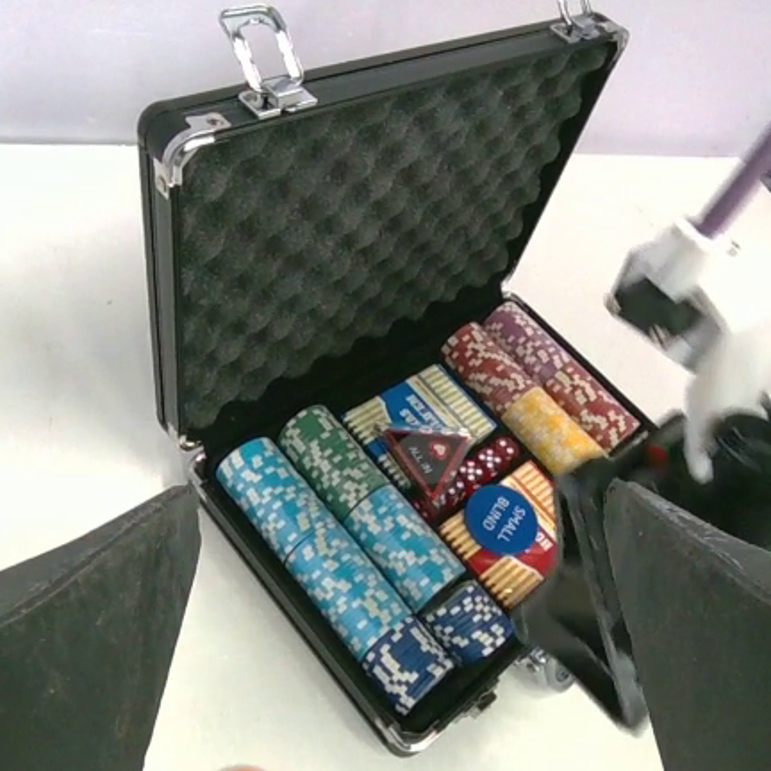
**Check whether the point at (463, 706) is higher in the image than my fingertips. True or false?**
False.

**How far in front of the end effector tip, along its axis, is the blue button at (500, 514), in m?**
0.153 m in the pointing direction.

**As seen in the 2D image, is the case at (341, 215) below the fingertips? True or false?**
False.

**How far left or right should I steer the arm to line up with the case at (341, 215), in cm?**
Probably 3.2 cm left.

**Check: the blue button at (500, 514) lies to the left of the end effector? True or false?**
false

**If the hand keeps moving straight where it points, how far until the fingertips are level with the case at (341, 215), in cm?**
Roughly 22.9 cm ahead of the tips.

